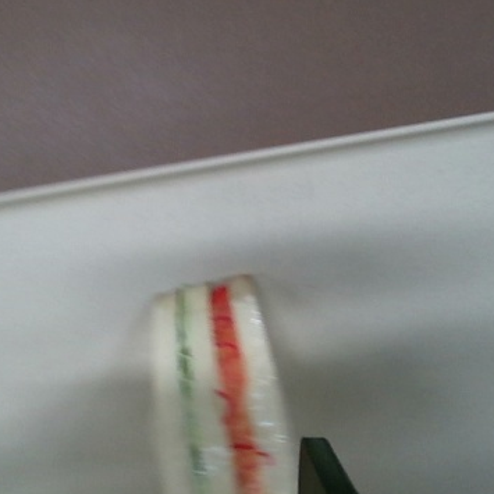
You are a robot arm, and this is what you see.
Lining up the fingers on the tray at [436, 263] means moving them 13.2 centimeters to the right and 4.0 centimeters up.
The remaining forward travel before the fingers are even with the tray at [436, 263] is 10.0 centimeters.
